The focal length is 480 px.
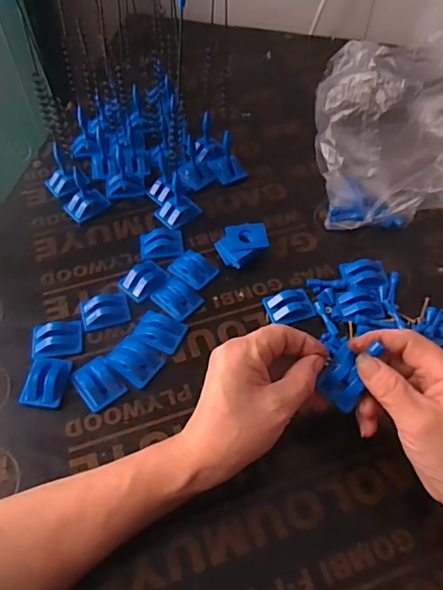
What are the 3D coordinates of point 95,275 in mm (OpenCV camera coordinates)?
(-129, -20, 493)

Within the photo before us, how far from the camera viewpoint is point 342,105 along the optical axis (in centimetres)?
48.8

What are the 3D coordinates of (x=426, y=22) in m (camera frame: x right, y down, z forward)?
(0.296, -0.394, 0.697)

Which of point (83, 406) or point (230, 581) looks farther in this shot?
point (83, 406)

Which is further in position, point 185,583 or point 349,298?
point 349,298

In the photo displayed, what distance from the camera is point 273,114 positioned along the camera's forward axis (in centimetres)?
66.1

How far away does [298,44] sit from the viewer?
2.480 ft

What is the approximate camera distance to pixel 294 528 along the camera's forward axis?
359mm

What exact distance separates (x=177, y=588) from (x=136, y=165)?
43.7 centimetres

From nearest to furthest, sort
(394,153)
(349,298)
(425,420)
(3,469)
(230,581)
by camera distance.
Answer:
(425,420) → (230,581) → (3,469) → (349,298) → (394,153)

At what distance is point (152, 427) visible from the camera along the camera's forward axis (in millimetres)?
402

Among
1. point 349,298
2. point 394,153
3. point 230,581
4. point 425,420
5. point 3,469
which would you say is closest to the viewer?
point 425,420

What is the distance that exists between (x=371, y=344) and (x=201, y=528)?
0.608 ft

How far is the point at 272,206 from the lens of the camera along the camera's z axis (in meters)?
0.551

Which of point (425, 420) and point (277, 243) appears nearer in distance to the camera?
point (425, 420)

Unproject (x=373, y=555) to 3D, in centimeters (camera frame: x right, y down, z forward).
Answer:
(11.0, 18.8, 34.8)

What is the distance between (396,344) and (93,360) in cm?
25.7

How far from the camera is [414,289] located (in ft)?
1.582

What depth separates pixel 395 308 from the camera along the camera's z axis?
1.518 feet

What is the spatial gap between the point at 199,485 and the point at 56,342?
0.668 feet

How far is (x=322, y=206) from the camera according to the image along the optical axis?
54.7 cm

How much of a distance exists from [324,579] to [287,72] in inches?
25.61

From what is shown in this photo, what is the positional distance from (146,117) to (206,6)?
0.313 m
